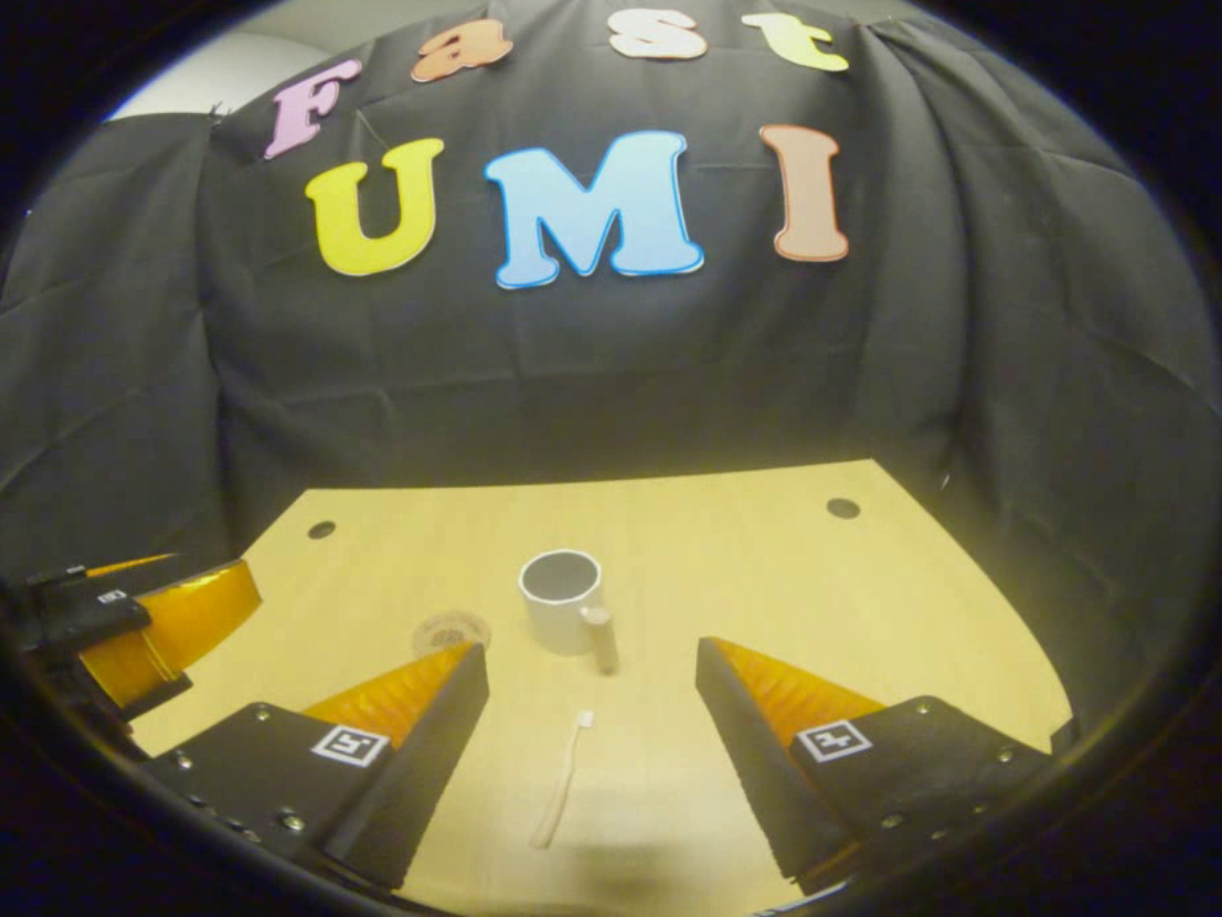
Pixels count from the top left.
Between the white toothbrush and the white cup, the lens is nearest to the white toothbrush.
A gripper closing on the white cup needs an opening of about 7 cm.
